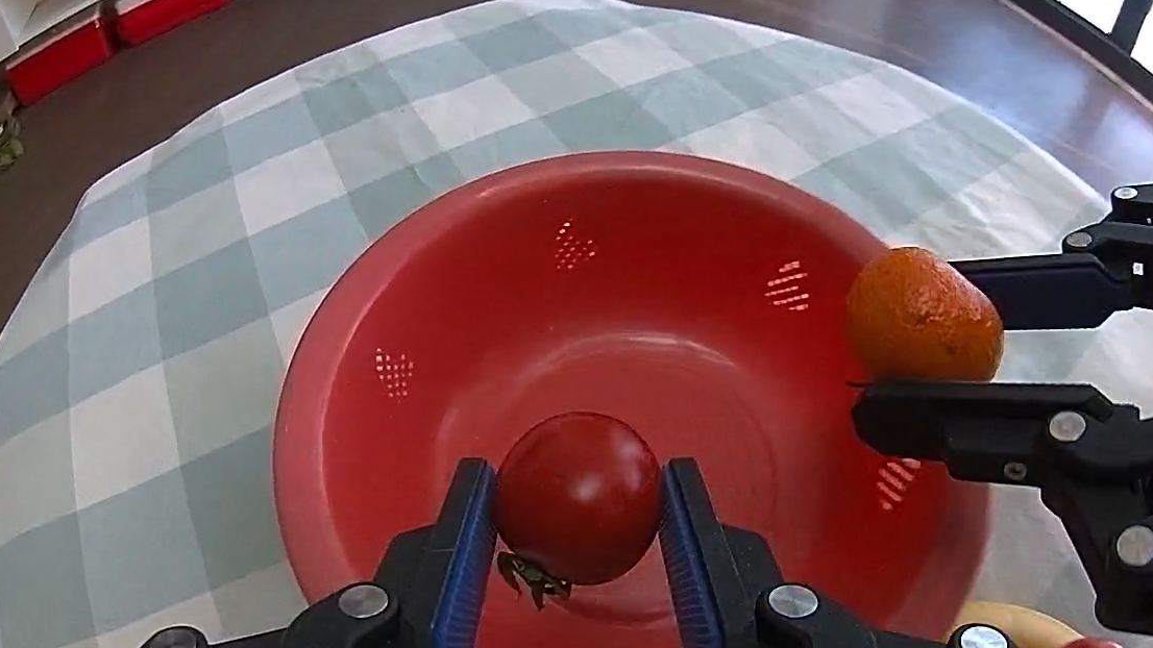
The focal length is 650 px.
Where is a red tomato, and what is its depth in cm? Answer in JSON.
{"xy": [580, 498], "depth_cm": 11.6}
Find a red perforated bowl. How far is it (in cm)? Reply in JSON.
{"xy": [428, 316], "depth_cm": 22.2}
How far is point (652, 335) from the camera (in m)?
0.25
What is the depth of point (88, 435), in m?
0.23
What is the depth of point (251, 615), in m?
0.19
